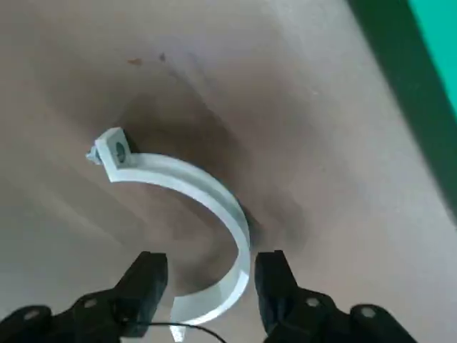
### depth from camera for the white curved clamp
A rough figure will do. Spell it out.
one hundred twenty-eight millimetres

